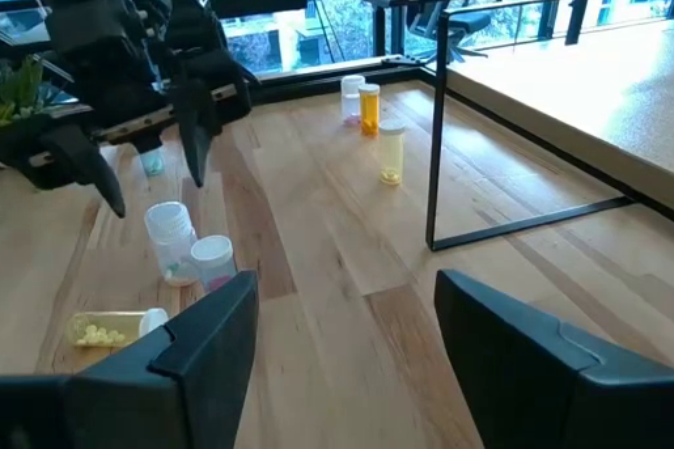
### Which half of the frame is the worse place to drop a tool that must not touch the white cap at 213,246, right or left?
left

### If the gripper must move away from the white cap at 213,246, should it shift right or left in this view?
right

